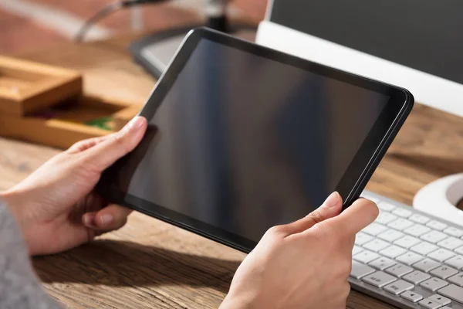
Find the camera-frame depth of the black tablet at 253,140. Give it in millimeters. Around 804 mm
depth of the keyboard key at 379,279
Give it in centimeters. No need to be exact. Around 77 cm
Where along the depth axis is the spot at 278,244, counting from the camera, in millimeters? Around 709 mm
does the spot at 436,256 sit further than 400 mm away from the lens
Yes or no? Yes
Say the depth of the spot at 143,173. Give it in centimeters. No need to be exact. Around 83 cm
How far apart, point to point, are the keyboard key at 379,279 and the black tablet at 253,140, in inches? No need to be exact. Around 5 in
